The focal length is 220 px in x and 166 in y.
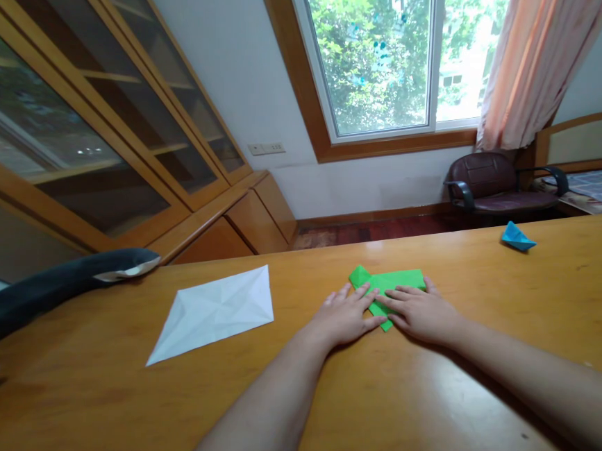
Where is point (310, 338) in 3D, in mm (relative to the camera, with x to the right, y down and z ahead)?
(14, 210, 305)

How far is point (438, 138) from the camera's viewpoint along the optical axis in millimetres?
1404

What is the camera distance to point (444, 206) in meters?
1.68

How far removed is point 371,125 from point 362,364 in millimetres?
5551

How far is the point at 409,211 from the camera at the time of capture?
1766 mm

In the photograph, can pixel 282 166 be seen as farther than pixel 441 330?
Yes

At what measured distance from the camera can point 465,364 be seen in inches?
9.30

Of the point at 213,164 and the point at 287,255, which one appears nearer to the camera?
the point at 287,255

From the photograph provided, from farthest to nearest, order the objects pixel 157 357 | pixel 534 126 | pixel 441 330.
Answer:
pixel 534 126
pixel 157 357
pixel 441 330

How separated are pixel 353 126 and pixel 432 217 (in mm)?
3667

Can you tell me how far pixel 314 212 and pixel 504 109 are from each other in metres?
1.66

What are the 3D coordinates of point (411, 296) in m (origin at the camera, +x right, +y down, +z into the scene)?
(0.187, 0.165, 0.335)

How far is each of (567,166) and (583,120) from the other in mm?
402

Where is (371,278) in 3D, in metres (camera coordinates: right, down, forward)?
(0.150, 0.154, 0.447)

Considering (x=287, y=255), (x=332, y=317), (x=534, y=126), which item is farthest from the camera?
(x=534, y=126)

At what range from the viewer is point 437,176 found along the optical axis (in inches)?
61.60

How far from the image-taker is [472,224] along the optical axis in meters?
1.60

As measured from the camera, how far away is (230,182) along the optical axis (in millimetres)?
1480

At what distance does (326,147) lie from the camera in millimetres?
1568

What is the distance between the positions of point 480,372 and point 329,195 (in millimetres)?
1710

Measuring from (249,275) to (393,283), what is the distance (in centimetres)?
35.5

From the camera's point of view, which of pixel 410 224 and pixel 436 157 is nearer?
pixel 436 157

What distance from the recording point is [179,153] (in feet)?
5.82
